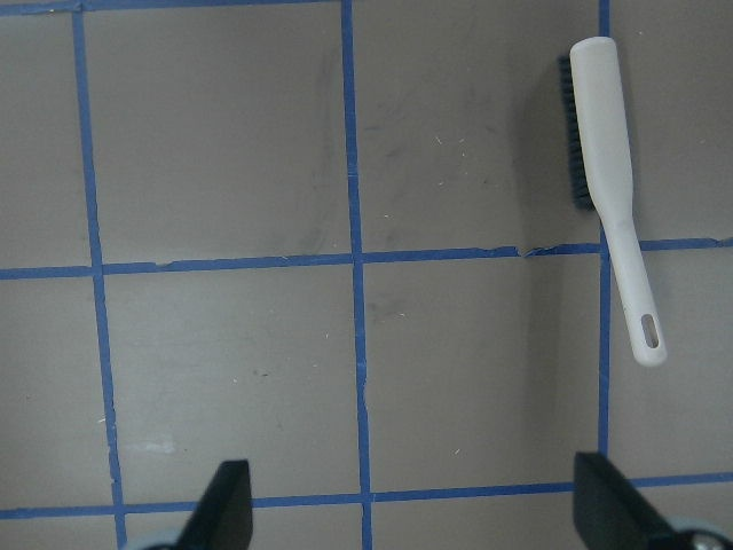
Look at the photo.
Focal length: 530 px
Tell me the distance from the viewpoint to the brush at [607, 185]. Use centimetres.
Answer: 44.9
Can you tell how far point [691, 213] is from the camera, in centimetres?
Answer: 50.7
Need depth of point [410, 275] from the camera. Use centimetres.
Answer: 50.8
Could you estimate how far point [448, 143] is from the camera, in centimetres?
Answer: 49.4
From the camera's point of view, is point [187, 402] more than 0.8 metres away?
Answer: nope
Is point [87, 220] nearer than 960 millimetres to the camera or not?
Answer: yep
